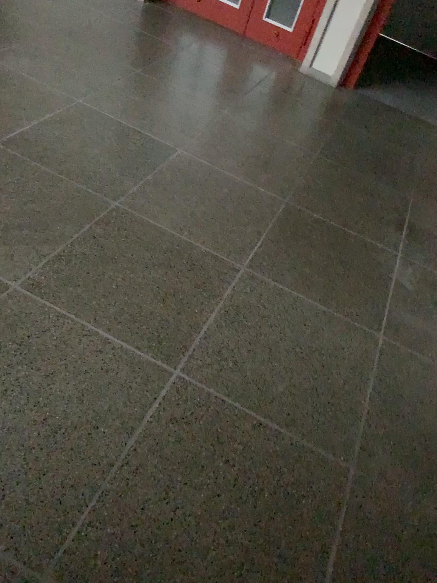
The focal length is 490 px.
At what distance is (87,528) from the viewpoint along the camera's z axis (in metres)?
1.30

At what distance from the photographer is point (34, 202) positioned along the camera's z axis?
2.14 metres

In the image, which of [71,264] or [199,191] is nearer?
[71,264]

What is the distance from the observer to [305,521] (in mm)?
1475

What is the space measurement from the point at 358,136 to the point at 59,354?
2.93m

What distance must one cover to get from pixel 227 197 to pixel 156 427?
141 cm

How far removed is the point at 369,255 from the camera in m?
2.56

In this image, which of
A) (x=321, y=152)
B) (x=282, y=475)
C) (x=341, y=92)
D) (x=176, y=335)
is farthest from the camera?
(x=341, y=92)

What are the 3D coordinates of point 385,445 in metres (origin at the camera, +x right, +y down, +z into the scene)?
(0.60, 0.55, 1.74)

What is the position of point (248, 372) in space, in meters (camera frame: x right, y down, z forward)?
(0.11, 0.30, 1.81)

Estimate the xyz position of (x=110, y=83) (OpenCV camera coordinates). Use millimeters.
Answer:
(-702, -1349, 3141)

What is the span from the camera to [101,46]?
137 inches

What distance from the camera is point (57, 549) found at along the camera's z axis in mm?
1244

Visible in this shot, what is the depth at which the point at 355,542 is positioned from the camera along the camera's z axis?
1.48 metres

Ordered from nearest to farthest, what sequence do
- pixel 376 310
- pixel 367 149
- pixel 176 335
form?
pixel 176 335 < pixel 376 310 < pixel 367 149

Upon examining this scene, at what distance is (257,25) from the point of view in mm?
4400

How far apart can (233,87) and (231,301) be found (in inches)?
88.7

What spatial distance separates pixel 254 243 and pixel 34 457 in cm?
139

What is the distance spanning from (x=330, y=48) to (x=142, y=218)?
109 inches

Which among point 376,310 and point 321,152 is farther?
point 321,152

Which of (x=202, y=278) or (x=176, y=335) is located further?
(x=202, y=278)

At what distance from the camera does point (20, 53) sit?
10.1ft

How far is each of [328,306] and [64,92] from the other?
6.62 ft
